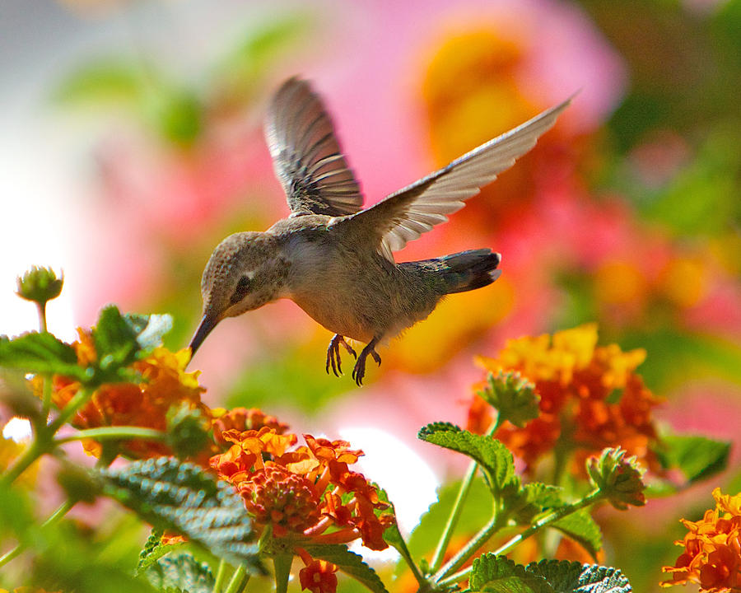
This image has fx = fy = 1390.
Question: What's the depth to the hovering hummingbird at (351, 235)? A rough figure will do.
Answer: I'd estimate 27 centimetres.

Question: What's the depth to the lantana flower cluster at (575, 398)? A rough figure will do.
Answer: I'd estimate 25 centimetres.

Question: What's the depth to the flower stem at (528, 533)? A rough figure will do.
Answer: I'd estimate 22 centimetres.

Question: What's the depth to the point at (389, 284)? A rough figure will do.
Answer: I'd estimate 28 centimetres.

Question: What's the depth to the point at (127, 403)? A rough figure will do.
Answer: I'd estimate 21 centimetres.

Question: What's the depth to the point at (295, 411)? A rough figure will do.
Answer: I'd estimate 38 centimetres.

